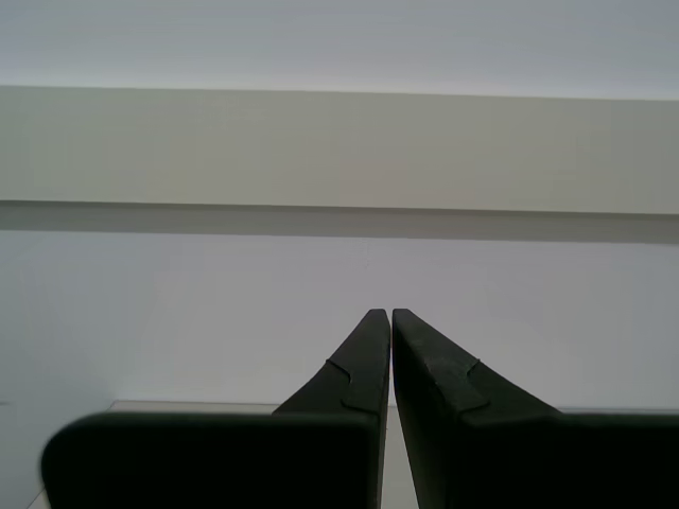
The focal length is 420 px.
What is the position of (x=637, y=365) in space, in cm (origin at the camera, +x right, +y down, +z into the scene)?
(39.8, 14.6, 56.5)

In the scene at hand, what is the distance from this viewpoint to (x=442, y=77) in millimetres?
427

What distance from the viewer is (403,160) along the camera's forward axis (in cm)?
43.4

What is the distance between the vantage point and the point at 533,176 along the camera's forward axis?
1.451 ft

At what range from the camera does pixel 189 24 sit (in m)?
0.41

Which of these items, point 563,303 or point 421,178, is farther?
point 563,303

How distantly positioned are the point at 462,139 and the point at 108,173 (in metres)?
0.37

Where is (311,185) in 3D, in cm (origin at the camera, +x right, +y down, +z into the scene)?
(-3.8, -7.8, 44.3)

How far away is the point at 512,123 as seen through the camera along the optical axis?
0.42 meters

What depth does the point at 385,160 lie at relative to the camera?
434mm

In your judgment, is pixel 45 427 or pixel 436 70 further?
pixel 45 427

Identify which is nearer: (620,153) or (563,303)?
(620,153)

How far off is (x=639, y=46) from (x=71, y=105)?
572 millimetres

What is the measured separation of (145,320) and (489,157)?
458 millimetres

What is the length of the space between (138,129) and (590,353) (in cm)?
61.3

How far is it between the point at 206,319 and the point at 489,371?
20.08 inches

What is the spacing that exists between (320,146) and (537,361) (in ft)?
1.32

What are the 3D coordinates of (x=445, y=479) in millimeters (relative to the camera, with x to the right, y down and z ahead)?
(15, 34, 64)

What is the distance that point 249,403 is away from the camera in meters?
0.57

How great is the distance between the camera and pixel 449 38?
41.6 cm

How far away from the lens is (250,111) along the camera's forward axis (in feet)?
1.36
